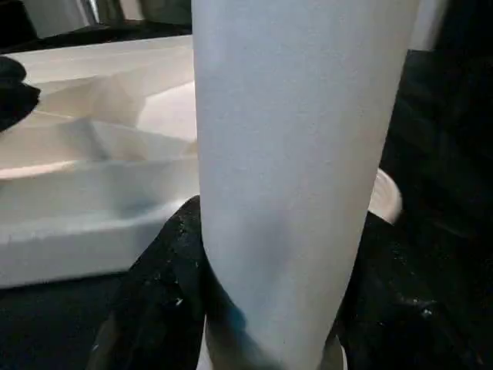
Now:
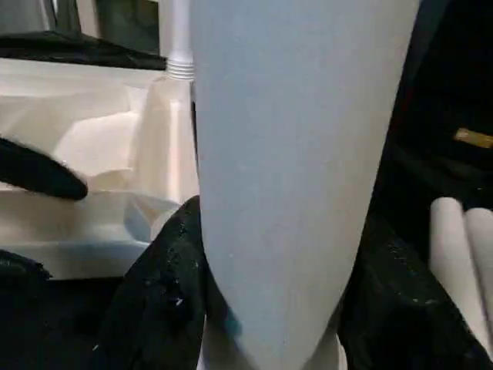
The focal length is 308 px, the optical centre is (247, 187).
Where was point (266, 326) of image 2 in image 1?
moved
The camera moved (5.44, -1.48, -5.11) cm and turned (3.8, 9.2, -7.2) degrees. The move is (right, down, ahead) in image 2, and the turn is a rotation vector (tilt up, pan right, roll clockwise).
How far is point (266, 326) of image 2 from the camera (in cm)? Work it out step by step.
Match in image 1: it moved, so can't triangulate
Depth: about 7.3 cm
